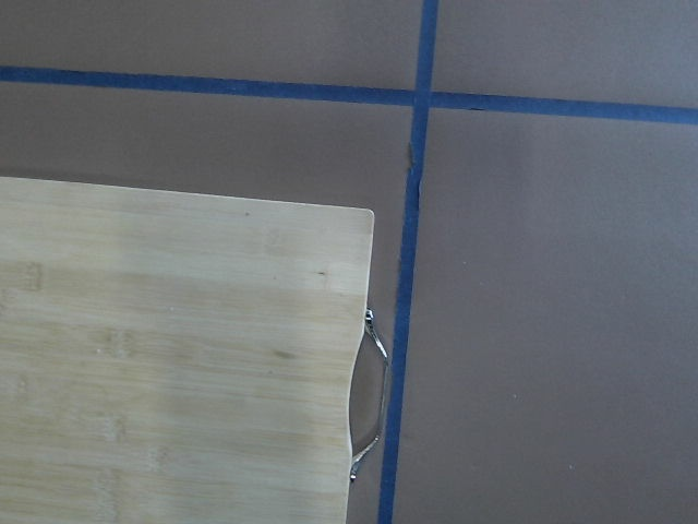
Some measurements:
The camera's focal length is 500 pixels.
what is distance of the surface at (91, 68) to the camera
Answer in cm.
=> 33.7 cm
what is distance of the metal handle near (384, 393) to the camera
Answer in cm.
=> 34.4 cm
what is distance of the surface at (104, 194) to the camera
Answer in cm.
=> 33.0 cm
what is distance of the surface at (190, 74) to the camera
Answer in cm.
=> 33.5 cm
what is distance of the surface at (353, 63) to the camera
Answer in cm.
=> 33.2 cm
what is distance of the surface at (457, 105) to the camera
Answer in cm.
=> 33.2 cm
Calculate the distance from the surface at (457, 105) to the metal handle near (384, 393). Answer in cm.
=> 19.9 cm
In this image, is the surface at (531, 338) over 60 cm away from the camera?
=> no
